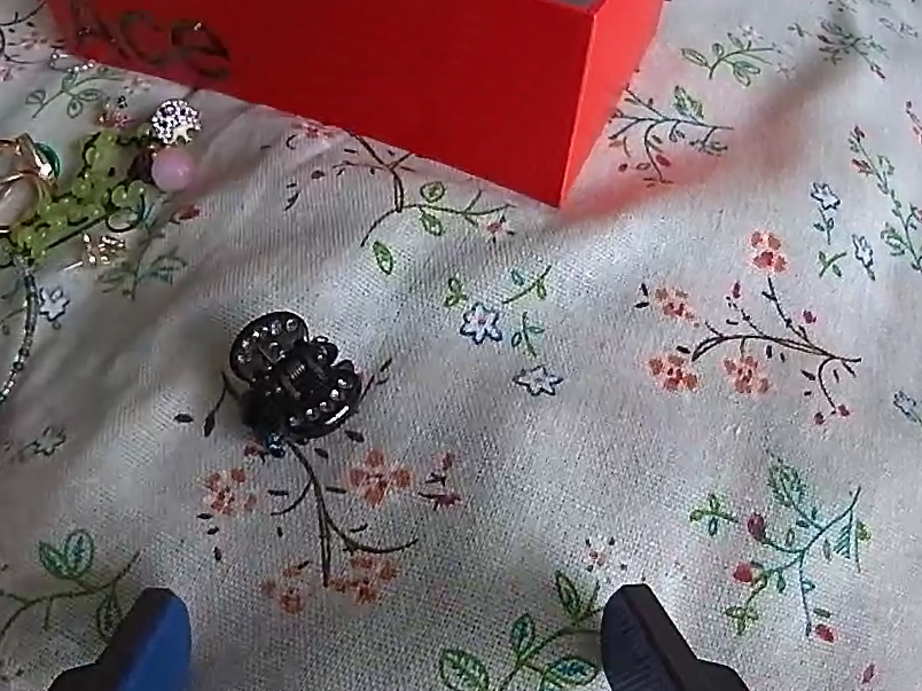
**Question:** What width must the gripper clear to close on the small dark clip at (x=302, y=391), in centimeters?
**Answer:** 2.5cm

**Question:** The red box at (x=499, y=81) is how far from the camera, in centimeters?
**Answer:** 13.9cm

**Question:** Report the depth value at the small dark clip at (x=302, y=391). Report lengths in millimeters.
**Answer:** 126mm

